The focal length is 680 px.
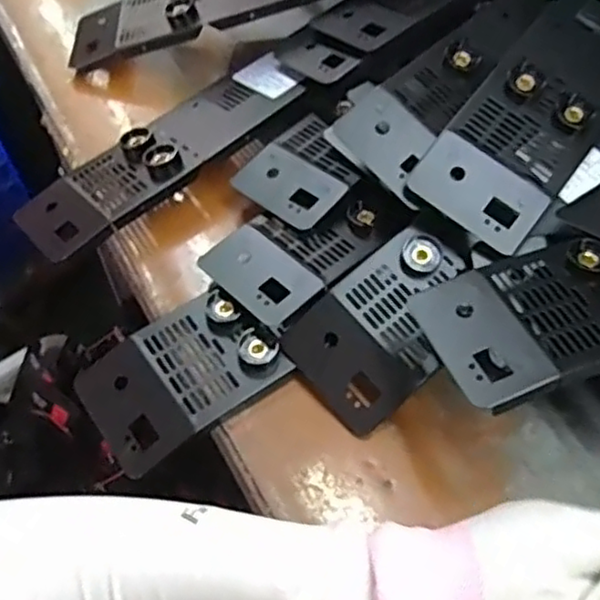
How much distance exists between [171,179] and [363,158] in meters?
0.162

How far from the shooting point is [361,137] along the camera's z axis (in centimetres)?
54.0

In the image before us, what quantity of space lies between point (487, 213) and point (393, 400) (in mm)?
152

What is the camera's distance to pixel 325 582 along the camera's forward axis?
270 millimetres

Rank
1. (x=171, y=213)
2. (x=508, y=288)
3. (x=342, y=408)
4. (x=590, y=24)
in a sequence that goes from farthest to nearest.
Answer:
(x=171, y=213) → (x=590, y=24) → (x=342, y=408) → (x=508, y=288)

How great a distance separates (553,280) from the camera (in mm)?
445

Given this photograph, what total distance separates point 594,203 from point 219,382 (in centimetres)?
30.2

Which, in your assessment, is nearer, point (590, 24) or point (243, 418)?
point (243, 418)

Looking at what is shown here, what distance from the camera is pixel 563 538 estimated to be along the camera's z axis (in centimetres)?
26.7

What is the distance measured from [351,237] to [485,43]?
196mm

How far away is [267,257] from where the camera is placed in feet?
1.763

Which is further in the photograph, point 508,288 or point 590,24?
point 590,24

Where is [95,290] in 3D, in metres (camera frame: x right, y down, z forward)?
(-0.418, -0.020, 1.402)

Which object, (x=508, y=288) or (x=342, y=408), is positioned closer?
(x=508, y=288)

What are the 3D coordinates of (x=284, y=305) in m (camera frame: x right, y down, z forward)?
(-0.012, 0.004, 0.505)

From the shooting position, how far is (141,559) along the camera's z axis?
0.291 meters

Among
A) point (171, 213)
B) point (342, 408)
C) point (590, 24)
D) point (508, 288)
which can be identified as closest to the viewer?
point (508, 288)

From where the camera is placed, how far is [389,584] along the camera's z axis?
0.260 m

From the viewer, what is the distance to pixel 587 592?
25.0 cm

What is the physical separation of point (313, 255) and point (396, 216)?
0.254 feet

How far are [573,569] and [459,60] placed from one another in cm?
41.1

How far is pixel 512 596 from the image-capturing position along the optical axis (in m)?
0.252

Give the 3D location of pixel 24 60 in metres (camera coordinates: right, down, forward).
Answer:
(-0.279, -0.243, 0.694)
